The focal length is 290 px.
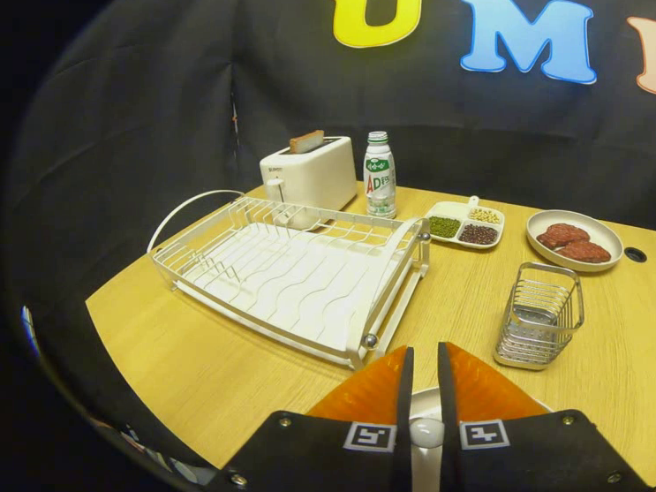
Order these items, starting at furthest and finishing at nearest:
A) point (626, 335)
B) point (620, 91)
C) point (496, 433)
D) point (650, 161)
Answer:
point (650, 161)
point (620, 91)
point (626, 335)
point (496, 433)

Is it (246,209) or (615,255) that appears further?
(246,209)

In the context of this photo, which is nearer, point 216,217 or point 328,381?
point 328,381

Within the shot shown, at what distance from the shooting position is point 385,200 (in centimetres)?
55.3

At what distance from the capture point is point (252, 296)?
42.4 centimetres

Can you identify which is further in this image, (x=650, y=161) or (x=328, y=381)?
(x=650, y=161)

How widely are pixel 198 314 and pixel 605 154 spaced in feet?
3.074

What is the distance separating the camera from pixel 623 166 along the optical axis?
0.398m

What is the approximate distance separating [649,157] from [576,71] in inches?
12.72

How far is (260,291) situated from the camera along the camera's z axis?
1.411 feet

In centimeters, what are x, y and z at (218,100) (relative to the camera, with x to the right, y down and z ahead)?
(-45.7, -57.3, 88.2)

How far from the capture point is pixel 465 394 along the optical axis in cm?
8.5

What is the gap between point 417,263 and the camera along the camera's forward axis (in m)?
0.425

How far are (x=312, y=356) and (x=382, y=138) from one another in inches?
16.87

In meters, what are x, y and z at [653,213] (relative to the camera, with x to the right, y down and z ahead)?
(0.832, -0.093, 0.386)

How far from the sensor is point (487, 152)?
602 mm

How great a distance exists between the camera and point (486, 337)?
0.945 feet

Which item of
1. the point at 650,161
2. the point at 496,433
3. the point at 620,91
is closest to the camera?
the point at 496,433

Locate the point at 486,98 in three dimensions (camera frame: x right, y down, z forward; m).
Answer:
(0.347, -0.412, 0.529)

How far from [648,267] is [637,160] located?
357 mm

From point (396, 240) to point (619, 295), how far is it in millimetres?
364

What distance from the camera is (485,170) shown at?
2.069ft

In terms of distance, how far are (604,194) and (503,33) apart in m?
0.552
